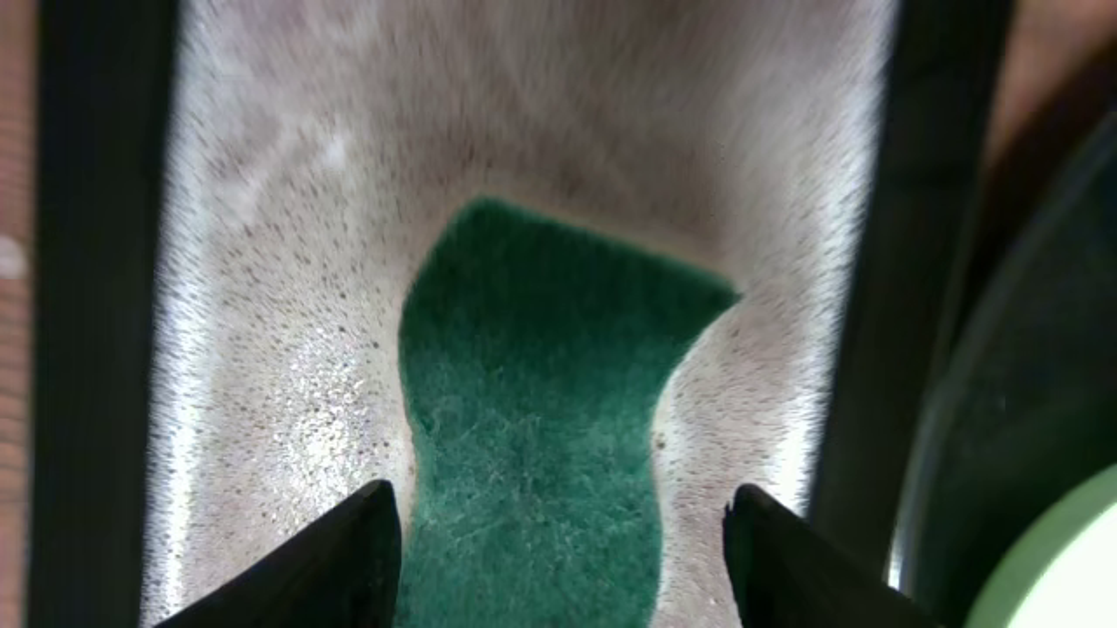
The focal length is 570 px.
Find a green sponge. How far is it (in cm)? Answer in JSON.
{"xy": [555, 320], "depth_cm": 12.9}
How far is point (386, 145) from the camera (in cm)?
14.1
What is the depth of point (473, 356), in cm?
13.0
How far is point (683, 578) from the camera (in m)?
0.161
